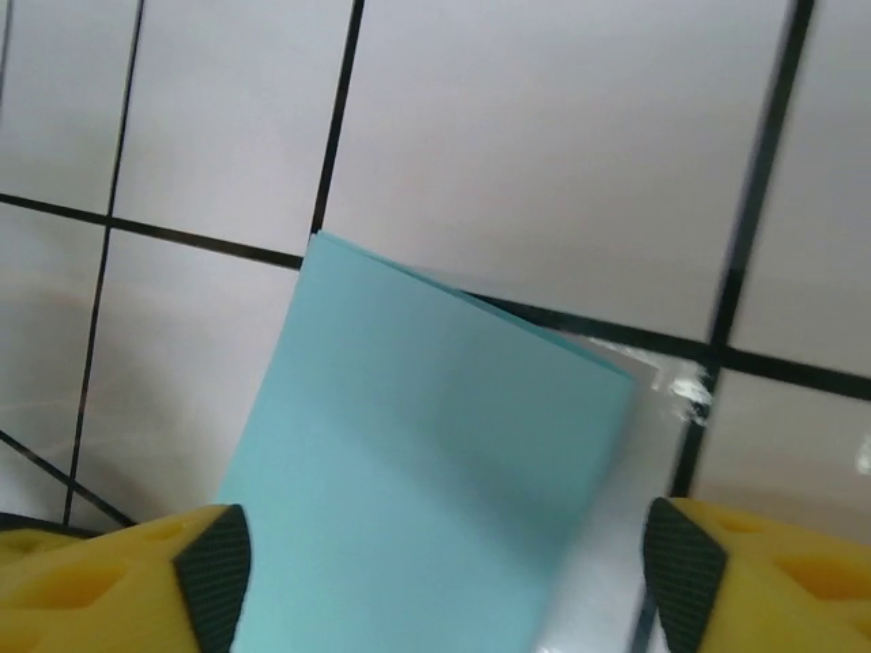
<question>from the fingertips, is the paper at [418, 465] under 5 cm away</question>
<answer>Yep.</answer>
